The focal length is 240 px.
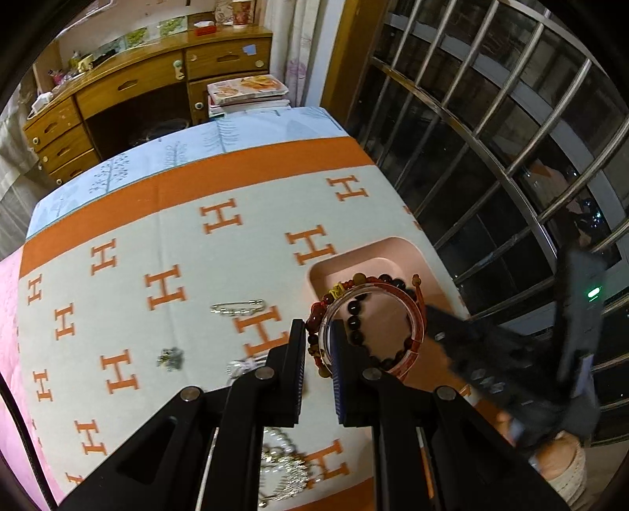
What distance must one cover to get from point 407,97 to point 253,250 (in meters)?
0.631

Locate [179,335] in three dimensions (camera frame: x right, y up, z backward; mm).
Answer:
(-134, -69, -211)

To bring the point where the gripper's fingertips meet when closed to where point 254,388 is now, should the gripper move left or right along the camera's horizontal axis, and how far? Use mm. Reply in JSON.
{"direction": "left", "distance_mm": 18}

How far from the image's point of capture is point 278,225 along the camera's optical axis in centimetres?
28.2

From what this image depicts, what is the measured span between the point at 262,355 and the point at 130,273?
18.3 centimetres

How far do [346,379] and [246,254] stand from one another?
0.207 m

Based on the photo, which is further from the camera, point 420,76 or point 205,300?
point 420,76

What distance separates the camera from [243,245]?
263mm

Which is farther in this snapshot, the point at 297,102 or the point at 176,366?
the point at 297,102

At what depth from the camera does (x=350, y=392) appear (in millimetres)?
71

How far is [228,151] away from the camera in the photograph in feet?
1.070

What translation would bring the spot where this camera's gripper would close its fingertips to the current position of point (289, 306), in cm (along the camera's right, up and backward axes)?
(-2.3, -0.5, -11.3)

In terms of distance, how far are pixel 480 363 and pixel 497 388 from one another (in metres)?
0.019

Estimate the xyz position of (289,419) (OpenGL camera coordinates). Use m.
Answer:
(-0.007, -0.048, -0.065)

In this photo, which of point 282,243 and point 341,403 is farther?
point 282,243

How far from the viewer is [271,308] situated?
0.784 ft

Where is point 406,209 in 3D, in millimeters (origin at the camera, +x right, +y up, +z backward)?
(135, 83, -325)

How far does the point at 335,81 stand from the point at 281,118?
0.483m

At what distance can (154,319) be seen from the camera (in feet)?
0.693

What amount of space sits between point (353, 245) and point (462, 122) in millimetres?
462

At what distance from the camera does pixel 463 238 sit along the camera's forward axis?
533 mm

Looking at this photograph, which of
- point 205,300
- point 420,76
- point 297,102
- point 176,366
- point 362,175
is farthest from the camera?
point 297,102

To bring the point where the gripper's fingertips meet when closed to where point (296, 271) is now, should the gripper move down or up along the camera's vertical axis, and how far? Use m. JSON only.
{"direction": "up", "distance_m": 0.030}

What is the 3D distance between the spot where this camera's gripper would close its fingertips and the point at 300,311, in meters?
0.113

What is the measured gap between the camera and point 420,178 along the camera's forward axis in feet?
2.042

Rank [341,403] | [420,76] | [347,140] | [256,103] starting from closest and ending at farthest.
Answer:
1. [341,403]
2. [347,140]
3. [420,76]
4. [256,103]

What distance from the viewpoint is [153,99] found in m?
0.646
